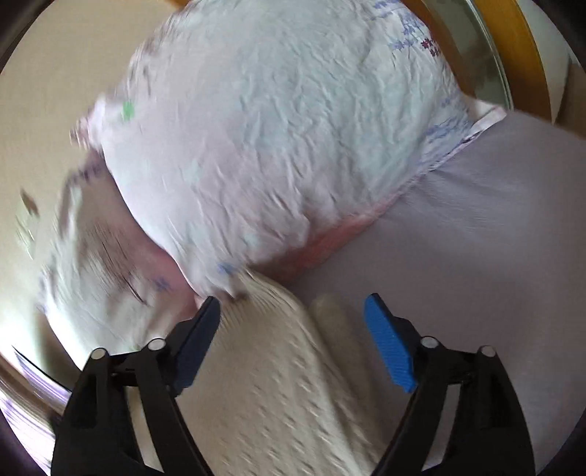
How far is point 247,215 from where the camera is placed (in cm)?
20.0

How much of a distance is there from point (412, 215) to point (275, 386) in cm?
21.7

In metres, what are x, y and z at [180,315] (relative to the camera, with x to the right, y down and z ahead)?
(-0.162, 0.111, 0.284)

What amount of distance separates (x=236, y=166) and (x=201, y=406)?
0.933 ft

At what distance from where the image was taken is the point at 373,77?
14.5cm

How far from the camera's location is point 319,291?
0.234 m

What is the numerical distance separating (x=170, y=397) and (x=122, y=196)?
0.282m

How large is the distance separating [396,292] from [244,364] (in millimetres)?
177

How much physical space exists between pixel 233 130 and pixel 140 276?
0.240 meters

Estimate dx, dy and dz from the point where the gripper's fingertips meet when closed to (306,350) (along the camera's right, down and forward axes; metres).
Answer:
(0.010, 0.063, 0.055)

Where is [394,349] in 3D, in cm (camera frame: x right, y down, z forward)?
(3.9, 4.3, 7.4)

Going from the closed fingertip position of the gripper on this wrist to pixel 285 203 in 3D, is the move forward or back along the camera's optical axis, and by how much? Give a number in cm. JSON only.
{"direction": "forward", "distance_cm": 7.0}

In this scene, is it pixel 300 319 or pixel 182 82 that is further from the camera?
pixel 300 319

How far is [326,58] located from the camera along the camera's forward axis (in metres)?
0.135

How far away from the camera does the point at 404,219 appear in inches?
8.47

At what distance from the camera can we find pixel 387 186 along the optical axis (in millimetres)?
219

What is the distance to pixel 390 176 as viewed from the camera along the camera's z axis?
210 mm

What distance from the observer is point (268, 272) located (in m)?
0.251

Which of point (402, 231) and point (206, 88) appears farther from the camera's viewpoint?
point (402, 231)

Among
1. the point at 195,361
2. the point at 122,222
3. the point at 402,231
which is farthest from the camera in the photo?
the point at 122,222

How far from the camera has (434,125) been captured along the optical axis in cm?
17.8

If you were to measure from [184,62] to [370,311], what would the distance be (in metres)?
0.234

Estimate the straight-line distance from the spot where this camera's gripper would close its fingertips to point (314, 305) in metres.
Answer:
0.093

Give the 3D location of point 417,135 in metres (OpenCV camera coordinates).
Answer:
(0.123, -0.102, 0.183)

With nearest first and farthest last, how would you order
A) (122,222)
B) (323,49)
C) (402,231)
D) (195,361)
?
(195,361), (323,49), (402,231), (122,222)

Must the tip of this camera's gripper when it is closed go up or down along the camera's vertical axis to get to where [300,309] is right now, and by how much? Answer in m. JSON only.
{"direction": "down", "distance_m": 0.034}

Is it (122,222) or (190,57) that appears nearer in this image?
(190,57)
